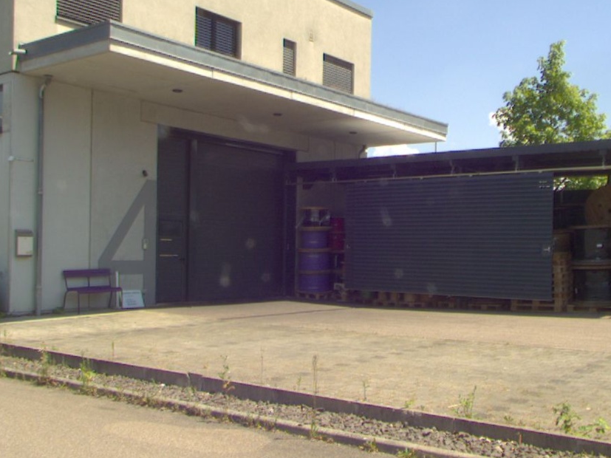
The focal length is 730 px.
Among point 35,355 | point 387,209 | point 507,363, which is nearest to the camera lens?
point 507,363

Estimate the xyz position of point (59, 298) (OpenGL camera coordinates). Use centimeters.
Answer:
(-518, -141, -1541)

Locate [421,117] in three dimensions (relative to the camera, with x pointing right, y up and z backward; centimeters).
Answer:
(335, 307, -2092)

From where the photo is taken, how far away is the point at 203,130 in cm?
1855

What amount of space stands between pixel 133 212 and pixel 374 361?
9338mm

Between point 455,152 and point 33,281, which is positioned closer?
point 33,281

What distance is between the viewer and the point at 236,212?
788 inches

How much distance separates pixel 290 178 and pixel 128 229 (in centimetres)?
573

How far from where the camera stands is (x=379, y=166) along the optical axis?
64.5ft

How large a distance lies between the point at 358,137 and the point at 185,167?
5.70 m

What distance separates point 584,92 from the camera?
24129 millimetres

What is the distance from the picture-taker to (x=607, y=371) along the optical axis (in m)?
8.50

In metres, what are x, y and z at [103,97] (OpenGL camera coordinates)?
(-4.46, 2.79, -16.27)

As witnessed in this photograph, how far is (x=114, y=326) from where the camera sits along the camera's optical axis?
1328 cm

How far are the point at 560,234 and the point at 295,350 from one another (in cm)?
955

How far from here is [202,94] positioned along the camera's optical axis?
638 inches

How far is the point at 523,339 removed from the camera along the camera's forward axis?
11371mm

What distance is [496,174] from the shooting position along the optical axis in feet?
54.7

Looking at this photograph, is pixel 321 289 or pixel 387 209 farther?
pixel 321 289

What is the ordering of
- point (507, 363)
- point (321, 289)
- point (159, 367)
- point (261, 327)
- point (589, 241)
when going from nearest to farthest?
point (159, 367) → point (507, 363) → point (261, 327) → point (589, 241) → point (321, 289)

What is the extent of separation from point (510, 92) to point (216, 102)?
39.7 ft

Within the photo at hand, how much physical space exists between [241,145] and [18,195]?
6.76m

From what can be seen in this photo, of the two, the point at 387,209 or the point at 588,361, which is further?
the point at 387,209
